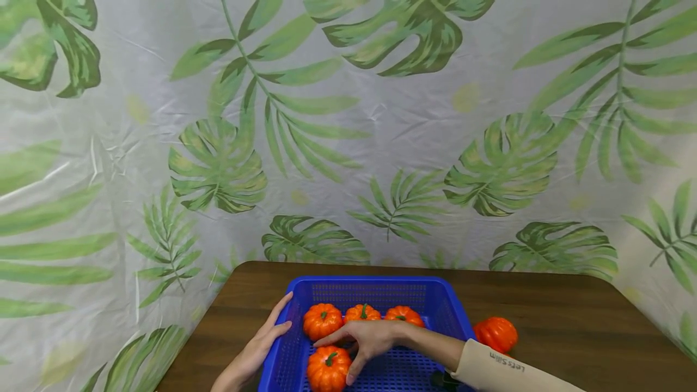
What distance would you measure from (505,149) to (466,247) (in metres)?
0.291

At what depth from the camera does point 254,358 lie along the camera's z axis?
418 mm

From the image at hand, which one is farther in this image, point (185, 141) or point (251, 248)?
point (251, 248)

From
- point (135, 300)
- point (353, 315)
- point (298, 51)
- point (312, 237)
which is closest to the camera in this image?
point (135, 300)

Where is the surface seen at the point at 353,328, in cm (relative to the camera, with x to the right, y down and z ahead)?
(1.7, 25.0, 45.5)

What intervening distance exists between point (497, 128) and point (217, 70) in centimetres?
54.2

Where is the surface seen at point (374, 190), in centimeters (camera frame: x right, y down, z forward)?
(6.9, -1.7, 59.6)

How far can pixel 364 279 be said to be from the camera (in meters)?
0.596

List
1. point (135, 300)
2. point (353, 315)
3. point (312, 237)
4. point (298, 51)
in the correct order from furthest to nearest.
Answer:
point (312, 237), point (353, 315), point (298, 51), point (135, 300)

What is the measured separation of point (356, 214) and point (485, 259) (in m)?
0.374

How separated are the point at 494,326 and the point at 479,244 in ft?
0.755

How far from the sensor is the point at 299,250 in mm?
737

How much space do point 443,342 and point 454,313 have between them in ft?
0.381

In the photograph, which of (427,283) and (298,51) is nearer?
(298,51)

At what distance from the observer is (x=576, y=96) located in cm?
46.1

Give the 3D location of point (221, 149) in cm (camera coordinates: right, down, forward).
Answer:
(-26.4, -11.5, 56.9)

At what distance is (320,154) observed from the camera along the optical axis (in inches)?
22.09

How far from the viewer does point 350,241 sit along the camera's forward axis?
70.8 centimetres

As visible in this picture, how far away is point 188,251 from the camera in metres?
0.565

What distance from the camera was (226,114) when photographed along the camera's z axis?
0.524 meters

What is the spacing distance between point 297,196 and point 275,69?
0.298 meters

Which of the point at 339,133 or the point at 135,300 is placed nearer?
the point at 135,300

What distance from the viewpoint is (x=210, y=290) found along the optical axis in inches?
25.86
